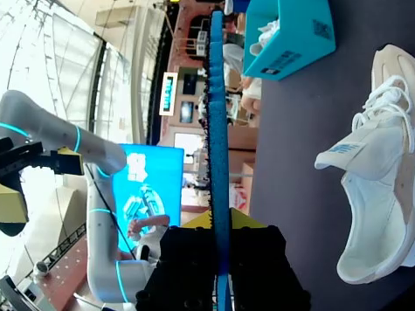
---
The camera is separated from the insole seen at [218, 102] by 0.06 m.
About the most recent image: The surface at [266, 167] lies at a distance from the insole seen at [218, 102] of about 0.72 m.
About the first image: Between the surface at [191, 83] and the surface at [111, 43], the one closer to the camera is the surface at [111, 43].
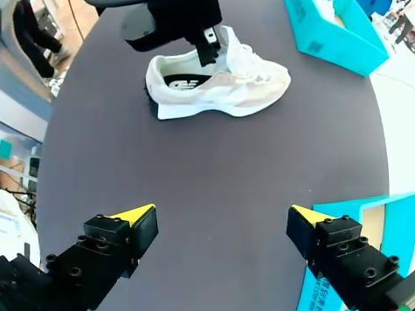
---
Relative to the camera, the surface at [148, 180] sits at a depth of 0.33 m.
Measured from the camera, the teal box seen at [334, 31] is 0.30 m away.
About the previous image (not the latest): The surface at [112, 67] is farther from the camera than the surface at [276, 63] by 4.90 m.
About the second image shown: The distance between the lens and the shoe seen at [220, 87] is 0.28 m.
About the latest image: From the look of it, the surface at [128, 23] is 0.16 m from the camera.
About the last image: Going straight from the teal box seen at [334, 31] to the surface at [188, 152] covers 0.46 m.
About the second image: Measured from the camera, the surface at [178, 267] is 0.30 m away.
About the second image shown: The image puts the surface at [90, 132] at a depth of 0.34 m.
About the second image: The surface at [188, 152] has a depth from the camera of 0.34 m.
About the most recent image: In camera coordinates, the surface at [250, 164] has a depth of 0.35 m.
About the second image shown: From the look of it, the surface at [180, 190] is 0.33 m from the camera.
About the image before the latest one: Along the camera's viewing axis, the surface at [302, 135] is 0.45 m out.
